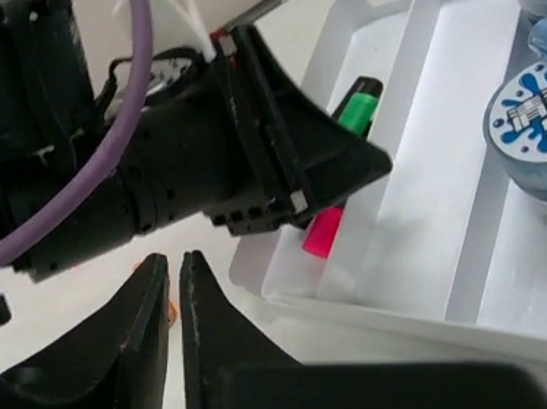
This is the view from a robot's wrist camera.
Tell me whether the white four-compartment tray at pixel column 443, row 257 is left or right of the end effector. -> Right.
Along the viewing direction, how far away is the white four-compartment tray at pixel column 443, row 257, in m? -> 0.331 m.
